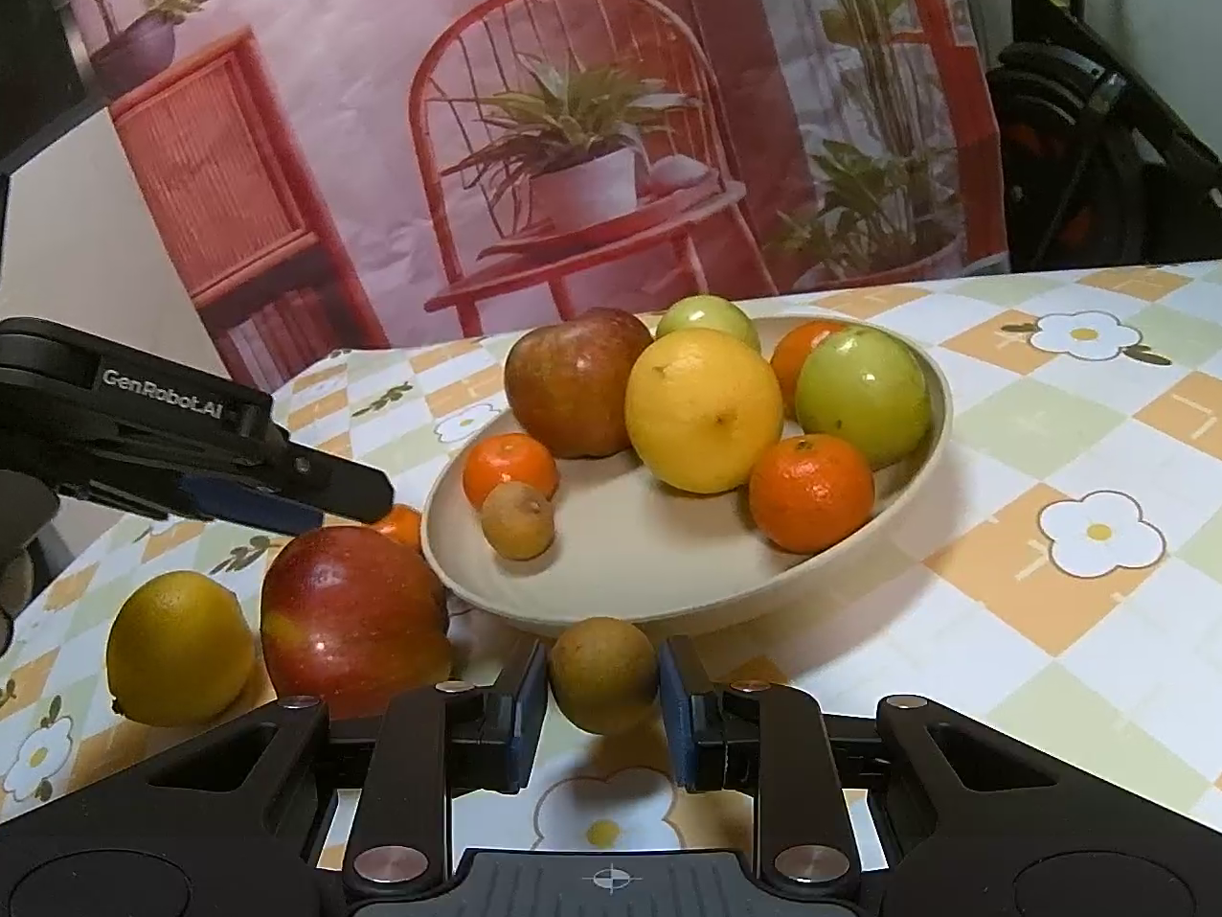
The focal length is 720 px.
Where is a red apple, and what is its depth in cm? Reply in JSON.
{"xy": [350, 613], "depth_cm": 18.8}
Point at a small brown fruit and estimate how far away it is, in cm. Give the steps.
Location: (601, 670)
Edge pixels: (603, 617), (603, 736)
Size in the image = 736 - 617 = 119 px
True size ≈ 2.3 cm
Depth = focal length * true size / size in the image = 720 * 2.3 / 119 = 13.9 cm
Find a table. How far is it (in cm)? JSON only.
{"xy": [1211, 489], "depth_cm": 16.7}
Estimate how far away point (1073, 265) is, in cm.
103.5
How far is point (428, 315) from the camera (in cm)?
89.0
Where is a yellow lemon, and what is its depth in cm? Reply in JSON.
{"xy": [176, 645], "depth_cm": 21.6}
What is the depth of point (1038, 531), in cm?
18.7
